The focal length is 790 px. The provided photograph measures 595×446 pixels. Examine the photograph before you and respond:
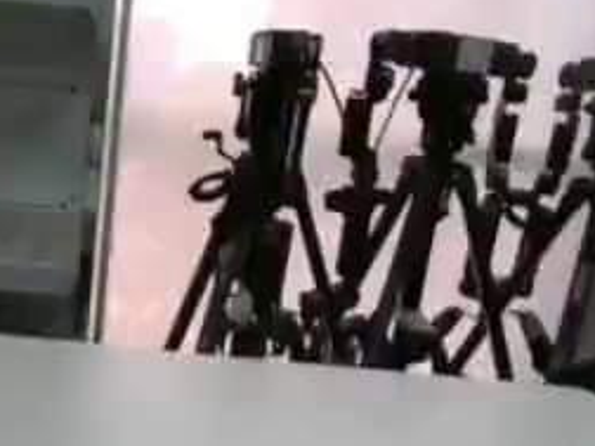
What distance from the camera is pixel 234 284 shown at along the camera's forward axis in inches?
44.47

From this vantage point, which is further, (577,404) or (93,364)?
(577,404)

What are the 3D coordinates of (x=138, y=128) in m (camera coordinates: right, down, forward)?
(-0.283, -0.166, 1.379)

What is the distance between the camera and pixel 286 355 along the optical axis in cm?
115.8

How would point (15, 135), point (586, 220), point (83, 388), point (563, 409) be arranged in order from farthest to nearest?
point (586, 220) > point (15, 135) > point (563, 409) > point (83, 388)

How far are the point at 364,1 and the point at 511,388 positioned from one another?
1.090 meters

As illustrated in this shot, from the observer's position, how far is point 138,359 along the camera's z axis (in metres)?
0.554

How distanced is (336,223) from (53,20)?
0.572 m

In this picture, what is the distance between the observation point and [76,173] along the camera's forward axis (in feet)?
4.370

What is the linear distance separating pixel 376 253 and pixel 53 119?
58.0 centimetres

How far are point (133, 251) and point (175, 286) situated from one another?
0.107 metres

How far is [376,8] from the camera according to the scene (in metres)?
1.582

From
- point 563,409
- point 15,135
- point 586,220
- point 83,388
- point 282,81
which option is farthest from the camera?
point 586,220

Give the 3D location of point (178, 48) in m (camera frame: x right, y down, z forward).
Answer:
(-0.214, -0.305, 1.405)

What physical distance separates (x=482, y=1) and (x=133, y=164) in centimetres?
74.5

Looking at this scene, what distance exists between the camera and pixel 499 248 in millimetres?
1466

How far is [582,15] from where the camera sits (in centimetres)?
169.8

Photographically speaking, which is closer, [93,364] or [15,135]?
[93,364]

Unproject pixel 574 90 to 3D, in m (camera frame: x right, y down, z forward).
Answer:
(0.435, -0.207, 1.416)

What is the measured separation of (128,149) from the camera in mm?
1383

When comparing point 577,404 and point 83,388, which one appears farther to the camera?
point 577,404

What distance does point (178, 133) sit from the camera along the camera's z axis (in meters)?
1.403

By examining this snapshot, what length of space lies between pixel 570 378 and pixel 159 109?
79.4cm
